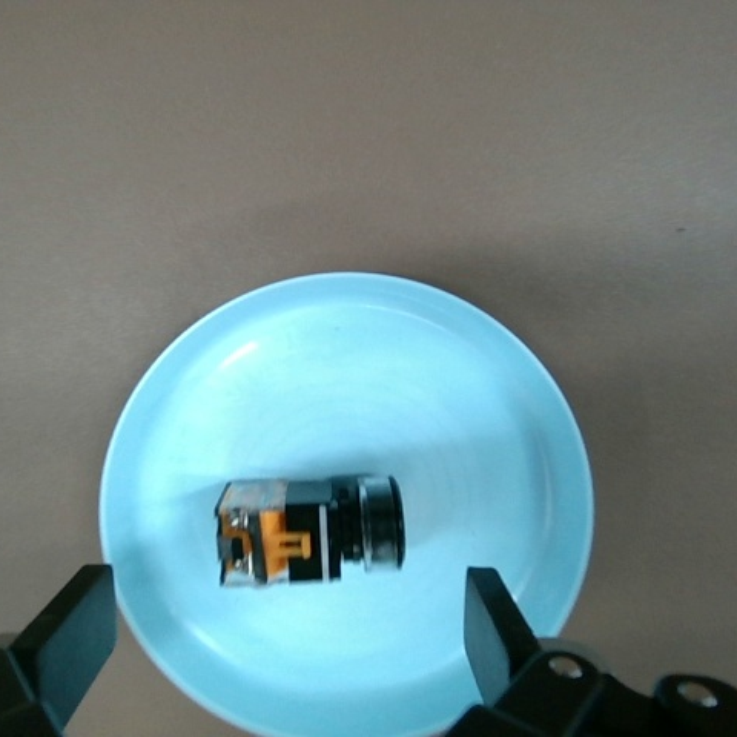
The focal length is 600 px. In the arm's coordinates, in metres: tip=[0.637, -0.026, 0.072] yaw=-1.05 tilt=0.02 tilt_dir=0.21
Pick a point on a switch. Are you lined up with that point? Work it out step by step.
Switch: at (307, 530)
Where the gripper would land: (297, 546)
Gap right in the picture: about 0.003 m
Gap up in the picture: about 0.006 m
Picture right, in the arm's axes = (cos(yaw), sin(yaw)) = (cos(-1.05), sin(-1.05)) = (0.498, -0.867)
Picture up, in the arm's axes = (-sin(yaw), cos(yaw)) = (0.867, 0.498)
Move = gap right * picture right + gap up * picture up = 0.003 * (0.498, -0.867) + 0.006 * (0.867, 0.498) = (0.007, 0.000) m
New position = tip + move = (0.637, -0.026) + (0.007, 0.000) = (0.644, -0.026) m
Distance to move = sqrt(0.007^2 + 0.000^2) = 0.007 m
Lined up (within 0.02 m)? 0.007 < 0.02, so yes
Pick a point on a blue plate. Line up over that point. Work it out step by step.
Blue plate: at (475, 386)
Where the gripper would land: (297, 546)
Gap right in the picture: about 0.068 m
Gap up in the picture: about 0.052 m
Picture right, in the arm's axes = (cos(yaw), sin(yaw)) = (cos(-1.05), sin(-1.05)) = (0.498, -0.867)
Picture up, in the arm's axes = (-sin(yaw), cos(yaw)) = (0.867, 0.498)
Move = gap right * picture right + gap up * picture up = 0.068 * (0.498, -0.867) + 0.052 * (0.867, 0.498) = (0.079, -0.033) m
New position = tip + move = (0.637, -0.026) + (0.079, -0.033) = (0.716, -0.059) m
Distance to move = sqrt(0.079^2 + (-0.033)^2) = 0.086 m
Lined up already (within 0.02 m)? 0.086 >= 0.02, so no
